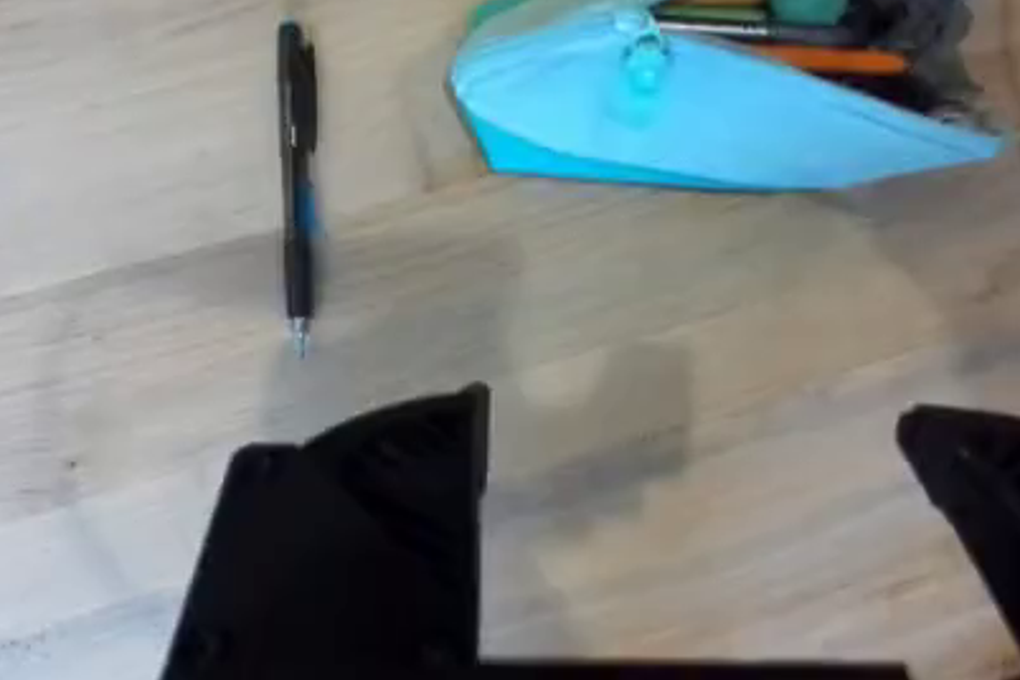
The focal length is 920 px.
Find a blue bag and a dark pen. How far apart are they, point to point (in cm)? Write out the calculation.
Blue bag: at (602, 100), depth ~ 36.9 cm
Dark pen: at (298, 54), depth ~ 40.2 cm
Gap across the image ~ 13.1 cm
Depth gap = 40.2 - 36.9 = 3.3 cm
Distance = sqrt(gap across the image**2 + depth gap**2) = sqrt(13.1**2 + 3.3**2) = 13.5 cm
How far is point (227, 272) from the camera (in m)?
0.404
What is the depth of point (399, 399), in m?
0.417
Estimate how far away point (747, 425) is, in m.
0.450
